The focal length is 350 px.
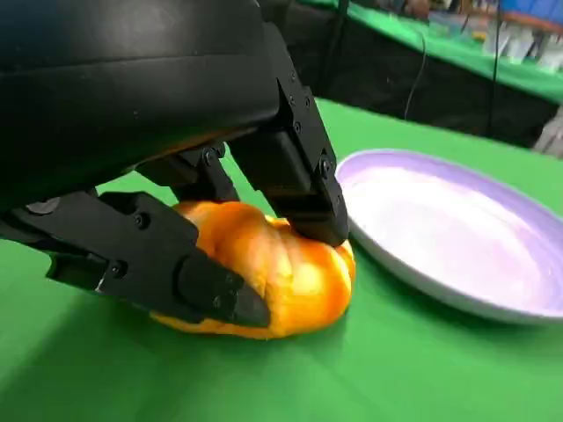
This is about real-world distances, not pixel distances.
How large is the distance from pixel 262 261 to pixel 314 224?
2.6 centimetres

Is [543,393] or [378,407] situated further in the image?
[543,393]

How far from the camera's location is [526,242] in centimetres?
27.5

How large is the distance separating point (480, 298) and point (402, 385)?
65mm

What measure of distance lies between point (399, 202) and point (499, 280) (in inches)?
3.69

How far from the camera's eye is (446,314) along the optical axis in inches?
7.94

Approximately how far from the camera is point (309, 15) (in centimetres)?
83.3

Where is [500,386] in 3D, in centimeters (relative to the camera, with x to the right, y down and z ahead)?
(10.4, 8.5, 16.6)

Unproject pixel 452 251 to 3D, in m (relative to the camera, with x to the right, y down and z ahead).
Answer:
(0.120, 0.028, 0.250)

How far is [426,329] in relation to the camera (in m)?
0.189

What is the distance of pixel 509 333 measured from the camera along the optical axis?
19.8 centimetres

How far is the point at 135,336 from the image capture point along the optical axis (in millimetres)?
151

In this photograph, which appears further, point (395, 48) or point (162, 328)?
point (395, 48)

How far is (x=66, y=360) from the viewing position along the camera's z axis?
0.137 m

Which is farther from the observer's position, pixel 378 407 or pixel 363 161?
pixel 363 161

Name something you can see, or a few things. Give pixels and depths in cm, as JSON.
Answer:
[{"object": "bread", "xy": [285, 278], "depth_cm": 13.4}]

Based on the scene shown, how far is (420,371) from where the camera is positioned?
16.5cm

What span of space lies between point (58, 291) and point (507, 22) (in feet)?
3.709
